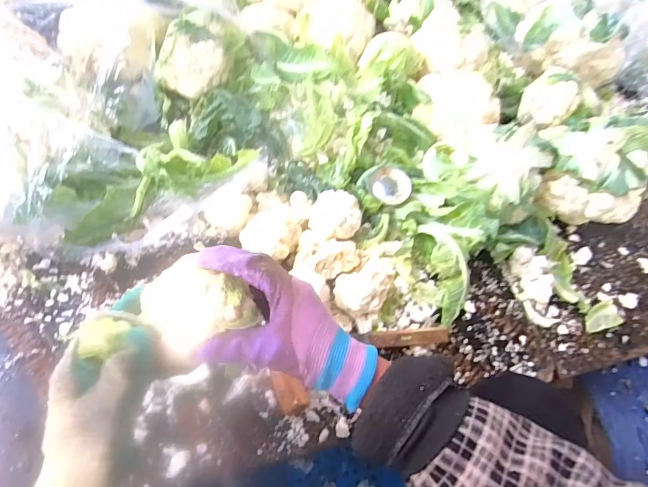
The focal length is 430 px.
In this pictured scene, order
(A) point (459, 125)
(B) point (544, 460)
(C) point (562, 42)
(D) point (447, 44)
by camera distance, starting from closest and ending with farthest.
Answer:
(B) point (544, 460) → (A) point (459, 125) → (D) point (447, 44) → (C) point (562, 42)

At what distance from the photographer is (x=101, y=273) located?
596mm

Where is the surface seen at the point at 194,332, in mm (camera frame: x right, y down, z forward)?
(-106, 72, 349)

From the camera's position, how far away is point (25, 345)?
531 mm

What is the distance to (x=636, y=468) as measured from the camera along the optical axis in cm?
62.0

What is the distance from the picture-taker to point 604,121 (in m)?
0.71

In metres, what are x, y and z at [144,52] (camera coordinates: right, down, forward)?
(-0.308, -0.328, 0.734)

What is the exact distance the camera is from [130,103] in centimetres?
75.1

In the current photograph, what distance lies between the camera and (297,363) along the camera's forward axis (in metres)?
0.34

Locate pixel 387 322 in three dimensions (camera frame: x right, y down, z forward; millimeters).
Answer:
(86, 107, 588)

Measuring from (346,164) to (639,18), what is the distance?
813 millimetres

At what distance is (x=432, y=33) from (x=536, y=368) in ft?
2.06

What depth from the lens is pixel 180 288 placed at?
14.28 inches

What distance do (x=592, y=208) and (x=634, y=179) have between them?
6.8 cm

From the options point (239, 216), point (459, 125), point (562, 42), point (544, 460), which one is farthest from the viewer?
point (562, 42)

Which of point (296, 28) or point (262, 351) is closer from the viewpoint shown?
point (262, 351)

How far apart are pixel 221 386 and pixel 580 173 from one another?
23.80 inches

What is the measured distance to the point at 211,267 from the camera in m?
0.36

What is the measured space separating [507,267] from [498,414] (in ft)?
1.19

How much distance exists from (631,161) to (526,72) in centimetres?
42.8

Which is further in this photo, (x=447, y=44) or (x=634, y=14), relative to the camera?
(x=634, y=14)

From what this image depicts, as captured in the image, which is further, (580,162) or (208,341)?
(580,162)

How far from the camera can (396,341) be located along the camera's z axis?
1.824ft
